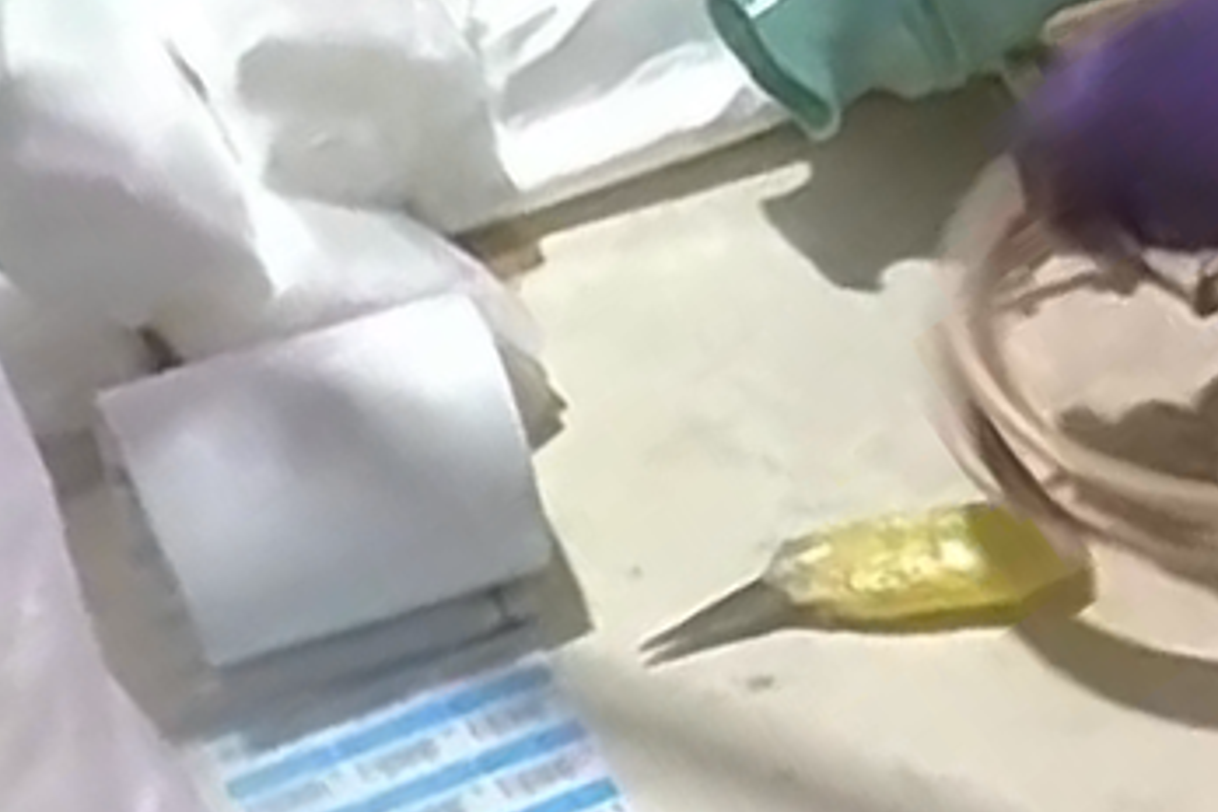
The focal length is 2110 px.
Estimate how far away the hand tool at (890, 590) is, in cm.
69.7
